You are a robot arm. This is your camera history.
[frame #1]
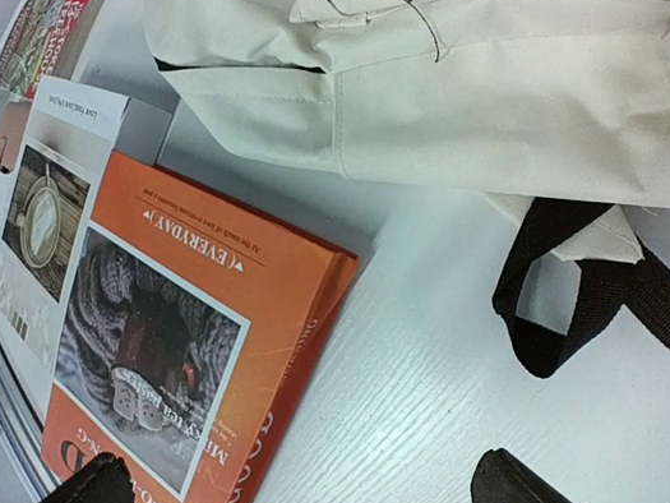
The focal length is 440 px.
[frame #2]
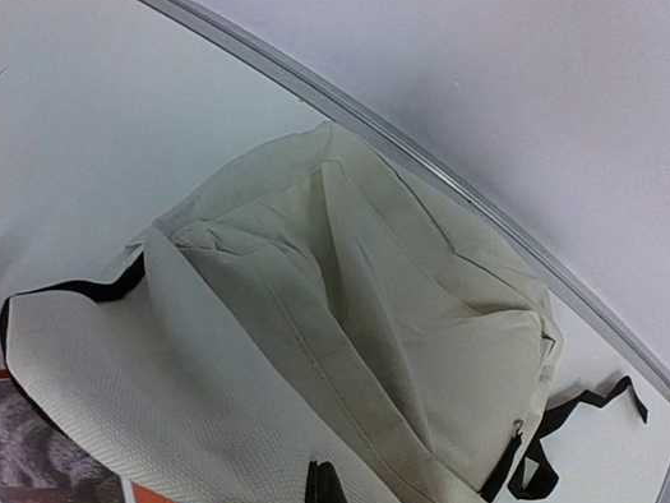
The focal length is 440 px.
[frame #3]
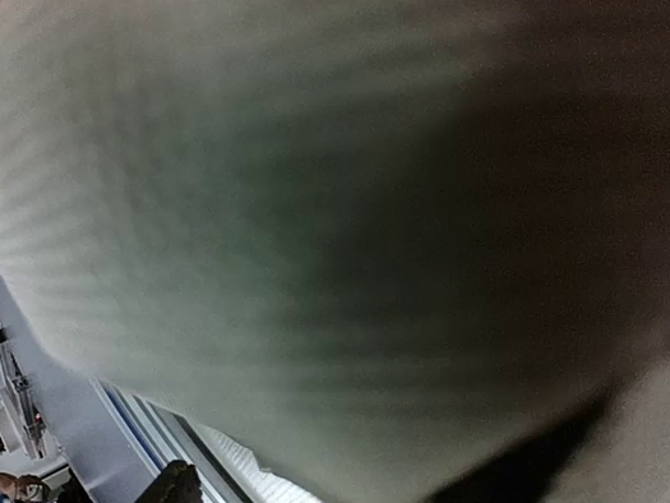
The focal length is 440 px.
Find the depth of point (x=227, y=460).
0.251 meters.
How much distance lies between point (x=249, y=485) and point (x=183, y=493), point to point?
0.185 meters.
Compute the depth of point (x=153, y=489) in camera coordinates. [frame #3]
0.077 meters.
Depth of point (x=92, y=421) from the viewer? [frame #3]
0.389 meters.
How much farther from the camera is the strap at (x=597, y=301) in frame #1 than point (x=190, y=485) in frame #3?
0.080 meters.
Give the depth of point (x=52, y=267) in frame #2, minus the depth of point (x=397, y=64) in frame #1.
0.144 meters.
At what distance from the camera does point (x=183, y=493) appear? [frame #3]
0.084 meters.
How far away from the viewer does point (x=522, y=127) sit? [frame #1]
0.169 meters.
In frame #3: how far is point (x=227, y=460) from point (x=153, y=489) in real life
0.194 meters.
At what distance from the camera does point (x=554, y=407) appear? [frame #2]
0.395 meters.
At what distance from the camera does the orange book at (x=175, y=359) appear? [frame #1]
0.238 meters.
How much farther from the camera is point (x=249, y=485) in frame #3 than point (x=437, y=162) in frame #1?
0.058 meters.
